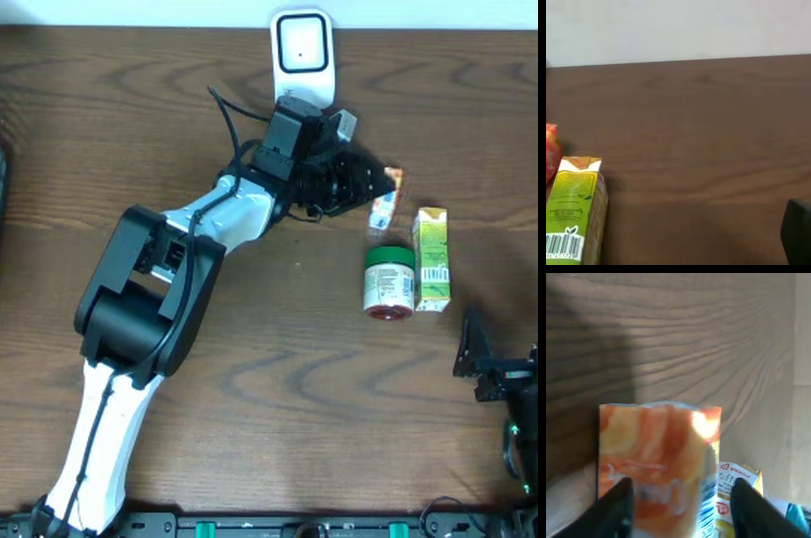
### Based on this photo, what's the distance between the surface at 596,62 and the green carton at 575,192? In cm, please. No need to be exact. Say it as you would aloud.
thirty-nine centimetres

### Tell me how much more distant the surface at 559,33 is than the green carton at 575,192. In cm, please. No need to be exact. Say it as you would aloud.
thirty centimetres

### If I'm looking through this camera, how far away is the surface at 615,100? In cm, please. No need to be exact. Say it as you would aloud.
forty-nine centimetres

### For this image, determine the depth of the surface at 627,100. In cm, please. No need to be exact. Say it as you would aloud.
forty-nine centimetres

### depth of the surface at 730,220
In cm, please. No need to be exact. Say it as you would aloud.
thirty-one centimetres

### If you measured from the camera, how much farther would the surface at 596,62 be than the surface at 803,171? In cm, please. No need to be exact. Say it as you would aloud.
twenty-two centimetres

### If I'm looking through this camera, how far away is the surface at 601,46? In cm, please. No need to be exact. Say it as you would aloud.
fifty-eight centimetres

